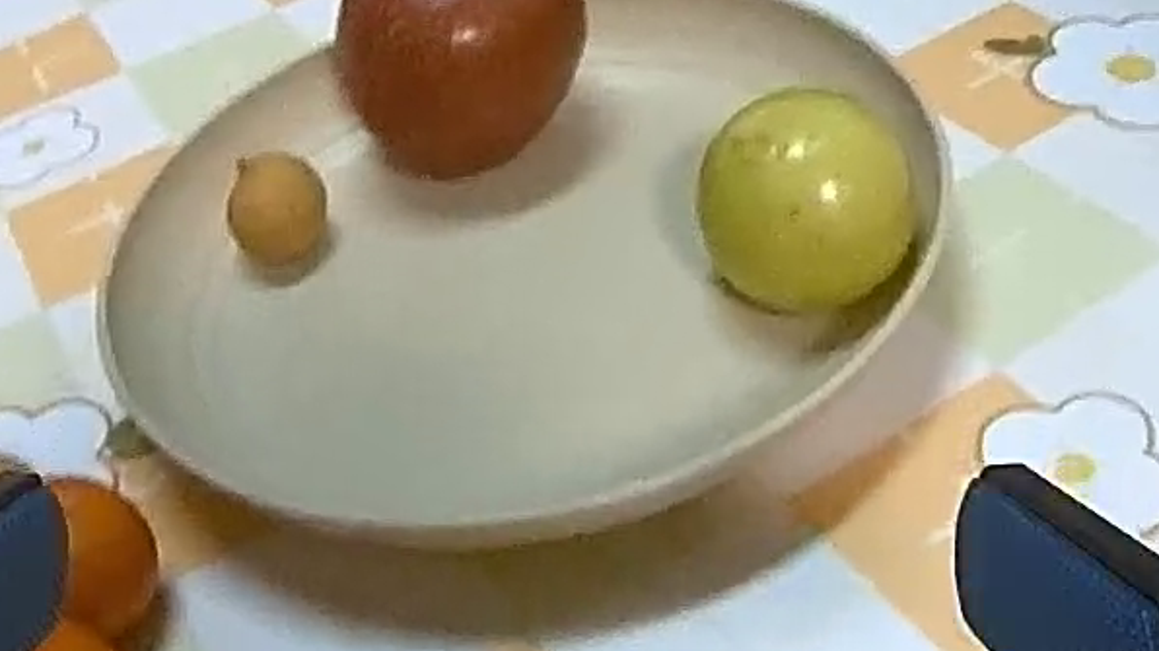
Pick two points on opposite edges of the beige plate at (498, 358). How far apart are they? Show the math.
Real size ≈ 19.0 cm
Opposite edges: (116, 381), (946, 161)
Size in the image = √((946 - 116)² + (381 - 161)²) = 859 px
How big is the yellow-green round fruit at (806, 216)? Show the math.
Real size ≈ 4.7 cm
Opposite edges: (806, 90), (806, 311)
Size in the image = 311 - 90 = 221 px
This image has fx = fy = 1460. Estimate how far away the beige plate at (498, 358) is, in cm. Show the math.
Distance from the camera = focal length × real size / size in the image = 1460 × 19.0 / 859 = 32.3 cm
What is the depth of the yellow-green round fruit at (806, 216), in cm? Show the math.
Distance from the camera = focal length × real size / size in the image = 1460 × 4.7 / 221 = 31.0 cm
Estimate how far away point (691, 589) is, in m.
0.26
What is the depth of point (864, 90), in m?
0.34
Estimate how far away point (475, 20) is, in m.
0.35
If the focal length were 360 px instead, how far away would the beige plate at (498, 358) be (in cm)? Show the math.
Distance from the camera = focal length × real size / size in the image = 360 × 19.0 / 859 = 8.0 cm
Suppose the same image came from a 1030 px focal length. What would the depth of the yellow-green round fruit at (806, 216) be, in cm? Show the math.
Distance from the camera = focal length × real size / size in the image = 1030 × 4.7 / 221 = 21.9 cm
